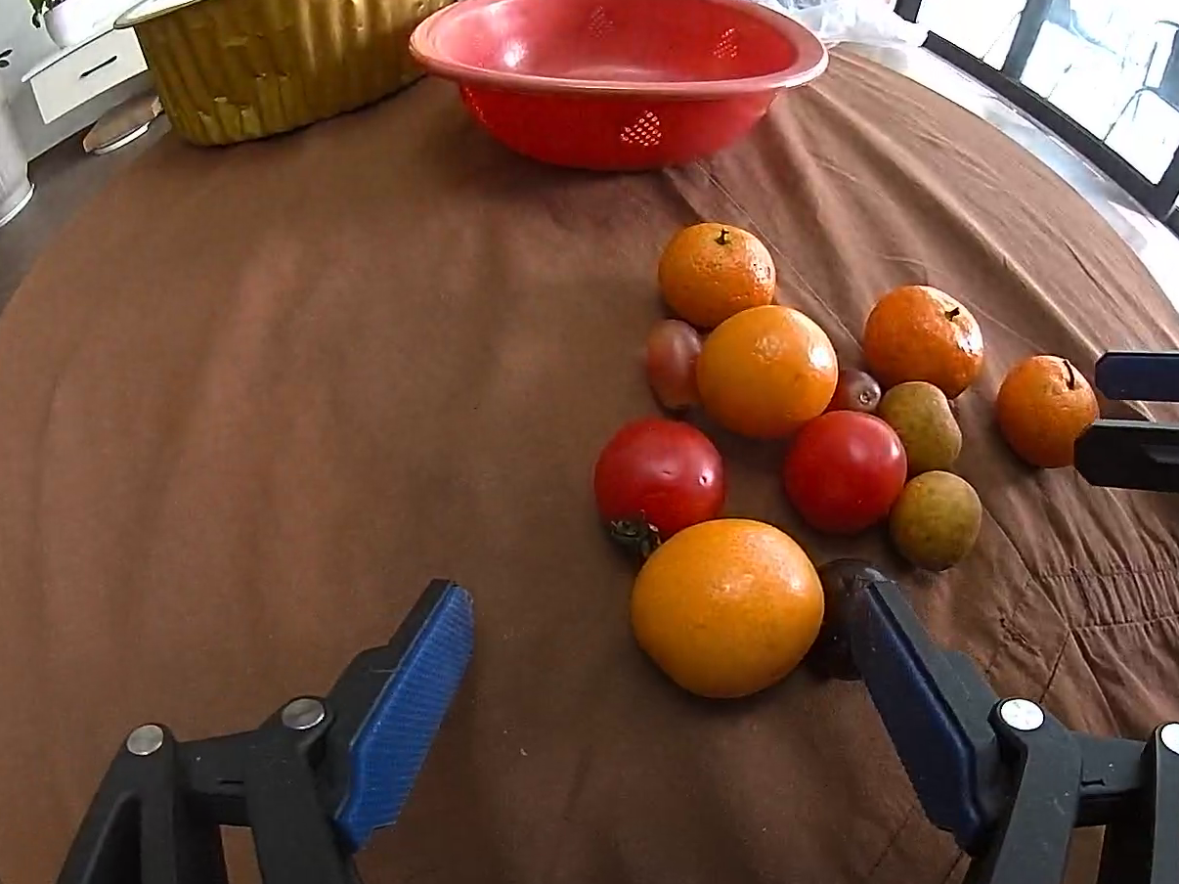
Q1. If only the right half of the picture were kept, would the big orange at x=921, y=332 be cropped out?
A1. No.

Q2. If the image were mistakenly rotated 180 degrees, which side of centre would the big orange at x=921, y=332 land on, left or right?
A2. Left.

